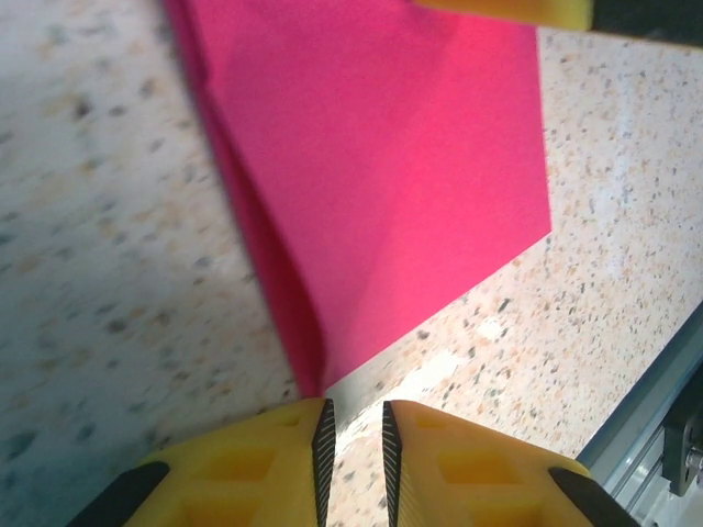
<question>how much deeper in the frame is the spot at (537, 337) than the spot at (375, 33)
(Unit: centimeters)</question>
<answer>Around 6.1cm</answer>
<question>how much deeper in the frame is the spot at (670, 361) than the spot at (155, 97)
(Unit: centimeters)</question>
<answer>Around 20.0cm</answer>
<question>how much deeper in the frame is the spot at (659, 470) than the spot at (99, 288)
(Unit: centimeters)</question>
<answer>Around 20.4cm</answer>
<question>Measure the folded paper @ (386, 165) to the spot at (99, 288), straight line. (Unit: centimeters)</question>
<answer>Around 5.8cm</answer>
